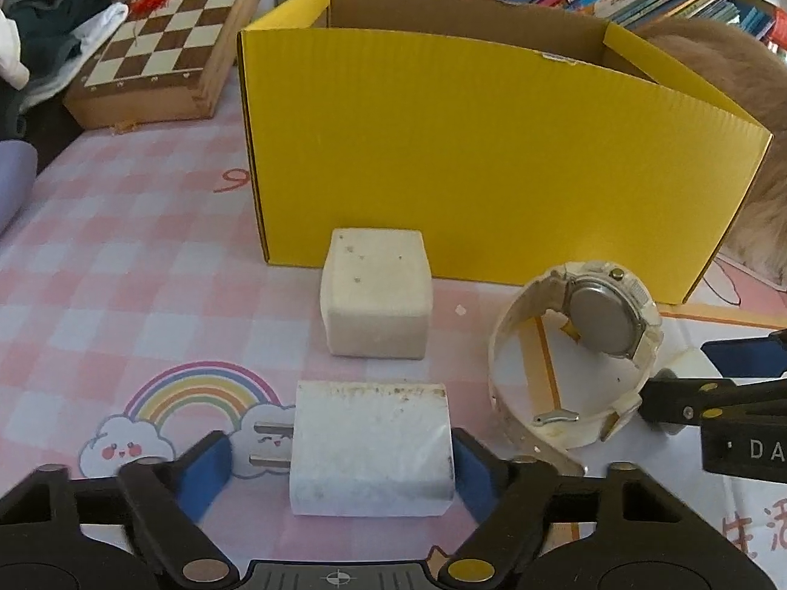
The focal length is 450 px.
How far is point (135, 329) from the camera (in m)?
0.20
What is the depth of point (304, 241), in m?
0.21
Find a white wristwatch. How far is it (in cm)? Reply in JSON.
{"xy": [575, 359], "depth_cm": 18.8}
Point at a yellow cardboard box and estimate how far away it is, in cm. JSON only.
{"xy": [491, 152], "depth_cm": 16.3}
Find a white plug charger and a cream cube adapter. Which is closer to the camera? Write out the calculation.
White plug charger: pixel (370, 449), depth: about 13.4 cm
Cream cube adapter: pixel (376, 291), depth: about 17.7 cm
Compare the depths: 13.4 < 17.7
Closer to the camera: white plug charger
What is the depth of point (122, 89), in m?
0.32
